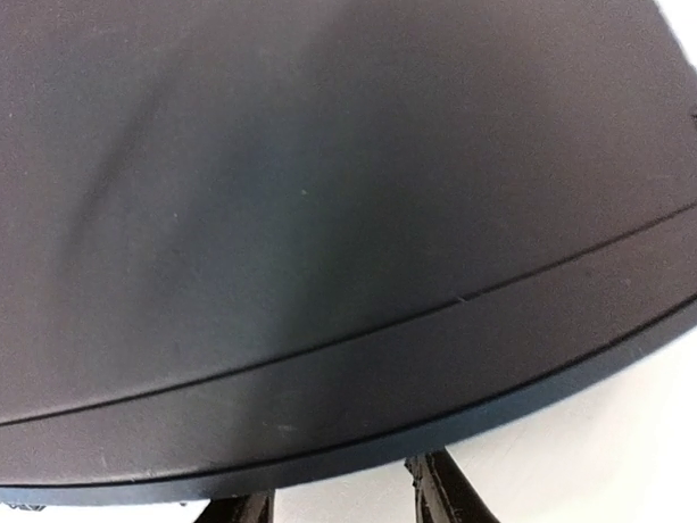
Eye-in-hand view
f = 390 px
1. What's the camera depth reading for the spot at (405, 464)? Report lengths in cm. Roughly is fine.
10 cm
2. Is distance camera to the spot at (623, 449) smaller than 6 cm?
No
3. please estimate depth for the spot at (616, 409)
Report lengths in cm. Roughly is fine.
9 cm
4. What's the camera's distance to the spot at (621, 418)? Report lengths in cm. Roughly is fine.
9 cm
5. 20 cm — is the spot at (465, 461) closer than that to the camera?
Yes
